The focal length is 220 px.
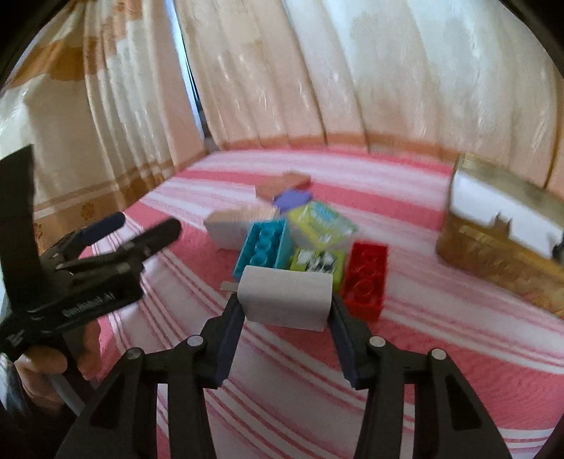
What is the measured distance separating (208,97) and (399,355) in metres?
0.704

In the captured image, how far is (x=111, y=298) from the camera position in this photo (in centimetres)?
7.9

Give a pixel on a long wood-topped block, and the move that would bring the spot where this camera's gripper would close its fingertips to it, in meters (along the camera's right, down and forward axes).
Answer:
(233, 222), offset (-0.051, -0.057, 0.077)

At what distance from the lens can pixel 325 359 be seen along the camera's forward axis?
0.130 m

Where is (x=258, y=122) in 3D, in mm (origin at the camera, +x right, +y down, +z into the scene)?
(-67, -312, 496)

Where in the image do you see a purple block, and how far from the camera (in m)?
(293, 197), 0.264 m

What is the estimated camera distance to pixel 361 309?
13.6 cm

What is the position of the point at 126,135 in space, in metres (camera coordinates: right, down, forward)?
(-0.776, -0.527, 0.754)

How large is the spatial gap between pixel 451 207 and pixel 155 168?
1.048 metres

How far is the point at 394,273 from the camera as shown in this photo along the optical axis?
0.172m

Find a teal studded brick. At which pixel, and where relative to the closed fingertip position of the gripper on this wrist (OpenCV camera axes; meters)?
(263, 243), offset (-0.018, -0.036, 0.043)

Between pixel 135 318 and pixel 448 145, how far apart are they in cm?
55.3

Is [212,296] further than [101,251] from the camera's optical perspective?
No

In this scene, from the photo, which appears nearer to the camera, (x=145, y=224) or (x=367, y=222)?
(x=367, y=222)

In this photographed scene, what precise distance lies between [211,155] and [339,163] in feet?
1.449

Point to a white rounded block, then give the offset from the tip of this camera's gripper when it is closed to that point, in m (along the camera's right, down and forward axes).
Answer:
[286,293], offset (0.000, -0.013, -0.028)

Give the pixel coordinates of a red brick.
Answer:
(367, 279)

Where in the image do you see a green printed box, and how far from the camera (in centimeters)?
[319, 220], 20.4 centimeters

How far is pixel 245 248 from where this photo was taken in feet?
0.554

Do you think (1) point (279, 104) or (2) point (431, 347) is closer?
(2) point (431, 347)

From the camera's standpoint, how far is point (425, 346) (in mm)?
117

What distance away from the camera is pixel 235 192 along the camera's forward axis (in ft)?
1.164

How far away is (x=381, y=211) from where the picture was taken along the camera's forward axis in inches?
9.53
